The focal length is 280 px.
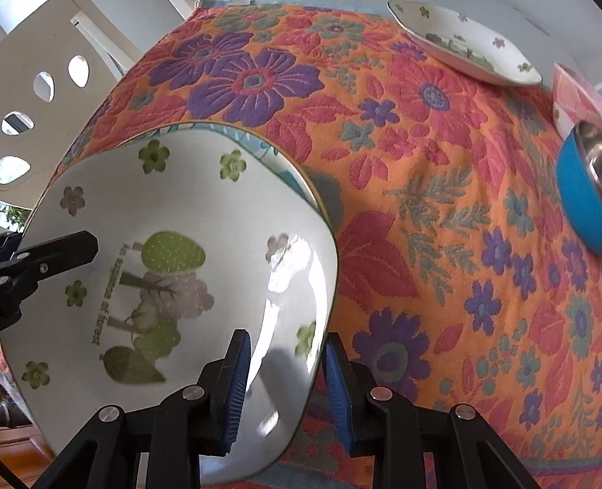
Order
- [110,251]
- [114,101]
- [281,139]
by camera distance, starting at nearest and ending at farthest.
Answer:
[110,251], [281,139], [114,101]

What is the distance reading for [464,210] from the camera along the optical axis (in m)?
0.169

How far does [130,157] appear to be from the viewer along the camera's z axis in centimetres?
14.6

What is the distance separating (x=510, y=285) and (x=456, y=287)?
0.046 metres

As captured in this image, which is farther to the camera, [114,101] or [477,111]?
[114,101]

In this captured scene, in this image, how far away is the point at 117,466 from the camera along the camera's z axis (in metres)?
0.041

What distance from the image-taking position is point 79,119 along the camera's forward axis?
0.285 m

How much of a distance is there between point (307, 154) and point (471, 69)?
202 mm

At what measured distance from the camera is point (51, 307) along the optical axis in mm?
115

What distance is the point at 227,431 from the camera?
0.206 ft

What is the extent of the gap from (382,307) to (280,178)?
88 mm

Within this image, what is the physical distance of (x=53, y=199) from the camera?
0.126m

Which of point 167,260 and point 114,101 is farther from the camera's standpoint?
point 114,101

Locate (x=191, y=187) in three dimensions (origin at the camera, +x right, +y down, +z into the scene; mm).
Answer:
(-63, -34, 153)

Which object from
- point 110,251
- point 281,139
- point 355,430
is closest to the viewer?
point 355,430

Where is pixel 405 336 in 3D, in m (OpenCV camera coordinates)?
(0.059, 0.050, 0.144)

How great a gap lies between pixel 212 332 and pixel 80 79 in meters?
0.423

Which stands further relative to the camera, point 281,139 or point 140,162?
point 281,139

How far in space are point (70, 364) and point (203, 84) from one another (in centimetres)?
24.8

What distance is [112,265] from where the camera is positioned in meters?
0.141

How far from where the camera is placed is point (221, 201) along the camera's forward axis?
0.492 ft

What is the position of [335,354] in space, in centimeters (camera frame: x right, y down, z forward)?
(1.3, 4.0, 9.9)

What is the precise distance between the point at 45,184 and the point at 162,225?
28.8 cm
